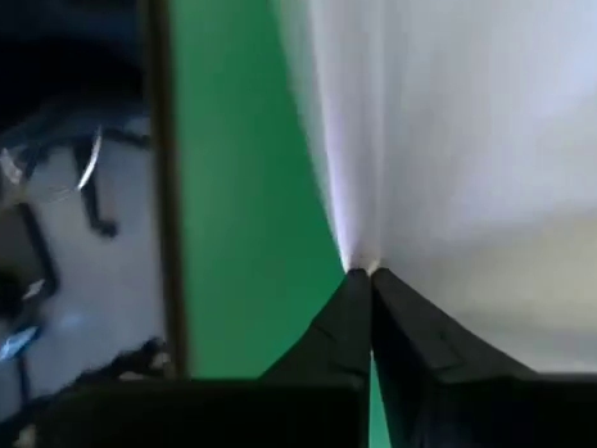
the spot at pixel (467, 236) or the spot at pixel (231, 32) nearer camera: spot at pixel (467, 236)
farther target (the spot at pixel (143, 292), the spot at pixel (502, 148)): spot at pixel (143, 292)
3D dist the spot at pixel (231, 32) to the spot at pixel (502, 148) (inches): 4.5
